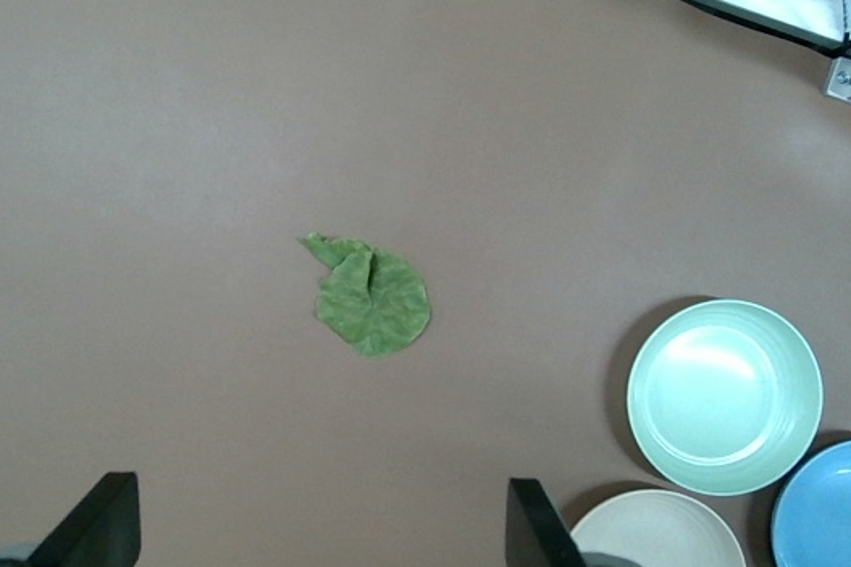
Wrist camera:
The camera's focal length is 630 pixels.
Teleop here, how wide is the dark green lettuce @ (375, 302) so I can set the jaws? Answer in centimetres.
roughly 11.2 cm
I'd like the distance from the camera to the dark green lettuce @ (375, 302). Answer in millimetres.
Close to 639 mm.
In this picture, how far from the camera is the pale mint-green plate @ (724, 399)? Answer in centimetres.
Roughly 63.9 cm from the viewpoint.
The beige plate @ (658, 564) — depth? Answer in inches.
Roughly 25.1 in.
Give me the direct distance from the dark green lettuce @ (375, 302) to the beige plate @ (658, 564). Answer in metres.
That's roughly 0.396 m.
